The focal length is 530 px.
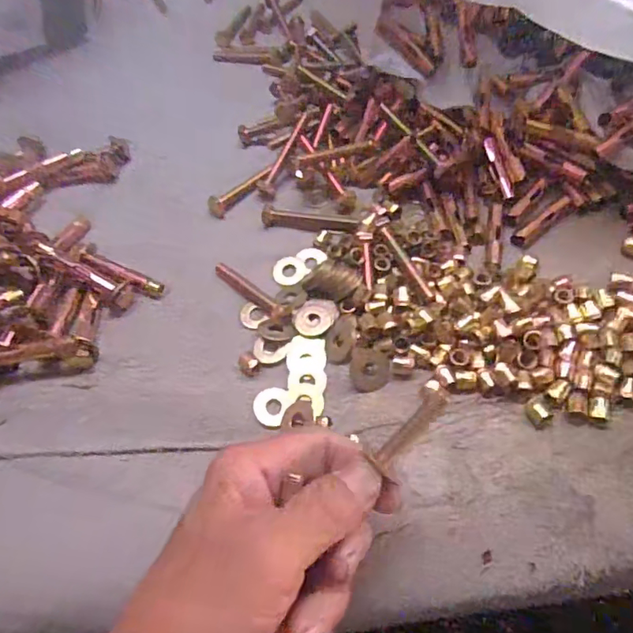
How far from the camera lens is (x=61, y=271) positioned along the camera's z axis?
323mm

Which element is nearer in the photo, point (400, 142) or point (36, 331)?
point (36, 331)

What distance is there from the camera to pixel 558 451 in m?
0.25

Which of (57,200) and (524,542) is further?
(57,200)

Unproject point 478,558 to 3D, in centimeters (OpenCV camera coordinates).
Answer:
(7.2, 10.7, 23.5)

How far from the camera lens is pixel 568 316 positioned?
0.931ft

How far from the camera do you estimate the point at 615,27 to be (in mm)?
245

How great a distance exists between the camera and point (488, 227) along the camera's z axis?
0.33m

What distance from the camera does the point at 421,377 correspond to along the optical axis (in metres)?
0.28

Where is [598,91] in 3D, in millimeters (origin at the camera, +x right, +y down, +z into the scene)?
(186, -149, 352)

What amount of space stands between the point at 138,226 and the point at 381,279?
178 mm

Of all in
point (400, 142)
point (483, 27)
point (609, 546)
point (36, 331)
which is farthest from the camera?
point (483, 27)

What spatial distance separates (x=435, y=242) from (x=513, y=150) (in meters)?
0.09

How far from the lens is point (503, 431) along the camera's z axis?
26.3 centimetres

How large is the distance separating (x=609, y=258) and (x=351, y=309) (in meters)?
0.15

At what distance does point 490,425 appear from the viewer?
0.27 meters

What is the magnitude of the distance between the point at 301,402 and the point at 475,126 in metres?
0.22

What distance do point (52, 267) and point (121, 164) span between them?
0.356 ft

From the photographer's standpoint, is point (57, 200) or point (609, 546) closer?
point (609, 546)

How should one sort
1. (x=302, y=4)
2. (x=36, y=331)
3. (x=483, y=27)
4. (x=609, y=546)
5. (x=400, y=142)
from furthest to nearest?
1. (x=302, y=4)
2. (x=483, y=27)
3. (x=400, y=142)
4. (x=36, y=331)
5. (x=609, y=546)

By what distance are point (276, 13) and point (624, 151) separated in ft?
1.05

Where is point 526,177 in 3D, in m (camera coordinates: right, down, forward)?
(0.132, -0.087, 0.337)

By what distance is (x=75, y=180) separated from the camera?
383mm
